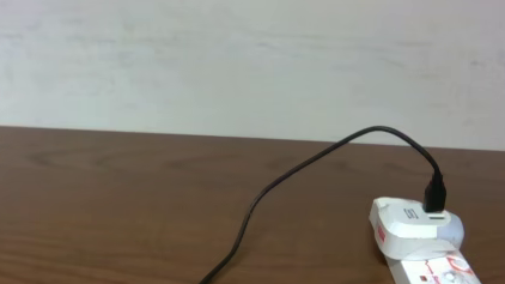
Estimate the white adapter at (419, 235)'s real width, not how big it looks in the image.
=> 6.9 centimeters.
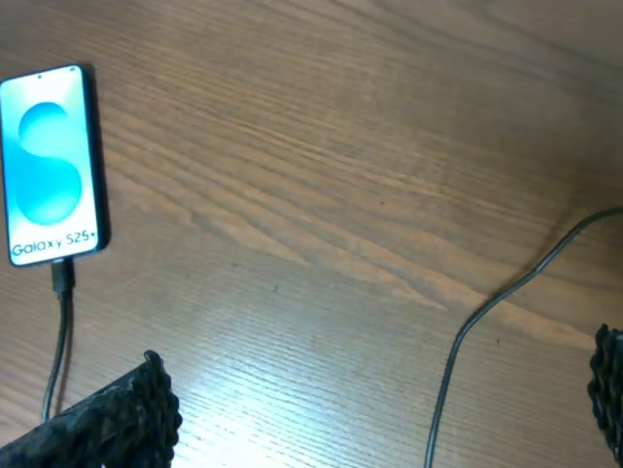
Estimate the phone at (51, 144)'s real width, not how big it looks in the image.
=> 7.7 centimeters.
